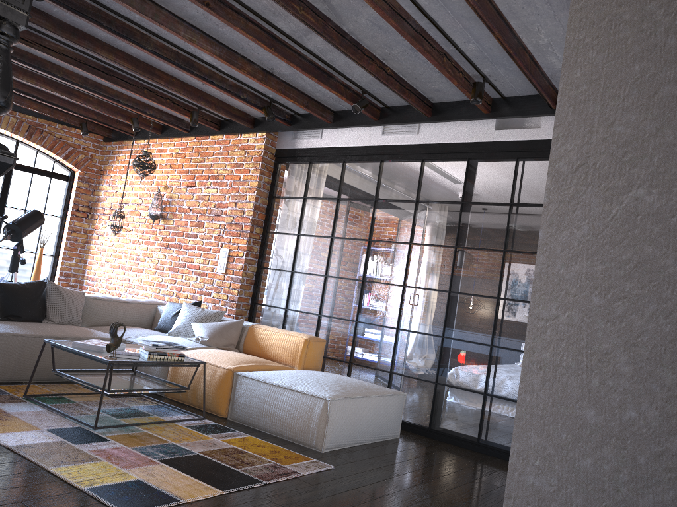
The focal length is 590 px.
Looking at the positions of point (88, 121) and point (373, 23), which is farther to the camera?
point (88, 121)

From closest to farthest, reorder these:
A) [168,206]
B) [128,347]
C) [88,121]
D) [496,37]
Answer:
[496,37] → [128,347] → [168,206] → [88,121]

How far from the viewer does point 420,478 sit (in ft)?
11.5

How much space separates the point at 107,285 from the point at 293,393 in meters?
4.24

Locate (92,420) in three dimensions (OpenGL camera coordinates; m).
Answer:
(-1.51, -1.00, -3.60)

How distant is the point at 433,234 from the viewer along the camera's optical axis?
16.4 ft

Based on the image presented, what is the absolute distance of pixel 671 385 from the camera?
21.7 inches

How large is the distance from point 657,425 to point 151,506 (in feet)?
7.61

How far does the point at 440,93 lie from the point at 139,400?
3.32 m

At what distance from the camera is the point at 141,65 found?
499 cm

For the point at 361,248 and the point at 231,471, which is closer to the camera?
the point at 231,471

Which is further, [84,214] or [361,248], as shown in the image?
[84,214]

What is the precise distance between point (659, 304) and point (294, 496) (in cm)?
258

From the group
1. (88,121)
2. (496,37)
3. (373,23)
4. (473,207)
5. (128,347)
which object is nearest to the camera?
(496,37)

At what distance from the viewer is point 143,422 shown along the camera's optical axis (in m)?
3.63

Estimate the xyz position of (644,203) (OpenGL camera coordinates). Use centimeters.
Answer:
(31, 5, -59)

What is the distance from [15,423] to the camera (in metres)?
3.28

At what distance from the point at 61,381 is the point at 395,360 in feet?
8.86

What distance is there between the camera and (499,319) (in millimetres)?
4541

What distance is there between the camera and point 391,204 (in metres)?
5.28

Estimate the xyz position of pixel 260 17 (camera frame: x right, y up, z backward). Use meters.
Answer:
(-0.51, 1.56, -3.82)

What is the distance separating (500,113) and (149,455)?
11.3 feet

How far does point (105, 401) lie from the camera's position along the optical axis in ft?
13.7
